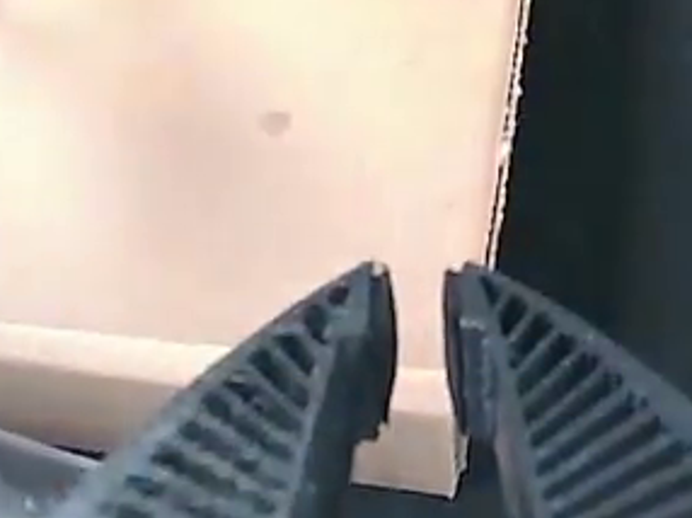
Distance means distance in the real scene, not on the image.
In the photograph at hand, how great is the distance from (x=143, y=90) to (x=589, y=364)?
155mm

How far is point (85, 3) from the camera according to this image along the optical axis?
0.26 metres

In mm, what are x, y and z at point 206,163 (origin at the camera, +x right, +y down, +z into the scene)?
(-29, -20, 235)

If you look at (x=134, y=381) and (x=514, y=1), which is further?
(x=514, y=1)

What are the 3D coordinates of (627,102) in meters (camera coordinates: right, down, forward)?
(0.061, -0.034, 0.232)

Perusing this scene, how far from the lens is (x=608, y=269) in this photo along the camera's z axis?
0.716ft

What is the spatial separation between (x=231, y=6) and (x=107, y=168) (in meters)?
0.05

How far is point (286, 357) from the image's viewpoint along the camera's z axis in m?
0.12

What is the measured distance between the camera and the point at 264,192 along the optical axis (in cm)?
23.1

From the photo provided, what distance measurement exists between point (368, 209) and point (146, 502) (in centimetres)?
13.2

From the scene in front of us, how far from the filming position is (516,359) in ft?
0.39

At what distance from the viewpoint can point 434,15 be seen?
0.800 ft

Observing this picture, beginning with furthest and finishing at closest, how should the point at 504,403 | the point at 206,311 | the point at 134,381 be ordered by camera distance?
1. the point at 206,311
2. the point at 134,381
3. the point at 504,403

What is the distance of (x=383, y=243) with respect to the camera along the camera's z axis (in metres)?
0.22

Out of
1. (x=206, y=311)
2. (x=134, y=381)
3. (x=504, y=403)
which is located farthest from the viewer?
(x=206, y=311)

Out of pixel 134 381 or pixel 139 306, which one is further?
pixel 139 306

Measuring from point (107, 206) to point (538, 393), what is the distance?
143 mm

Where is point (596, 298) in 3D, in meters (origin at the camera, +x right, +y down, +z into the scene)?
(0.050, 0.008, 0.216)

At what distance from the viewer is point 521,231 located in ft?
0.73

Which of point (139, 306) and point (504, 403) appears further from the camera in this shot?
point (139, 306)

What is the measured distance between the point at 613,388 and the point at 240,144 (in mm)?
141

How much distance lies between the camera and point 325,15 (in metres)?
0.25

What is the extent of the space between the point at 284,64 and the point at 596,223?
77 millimetres
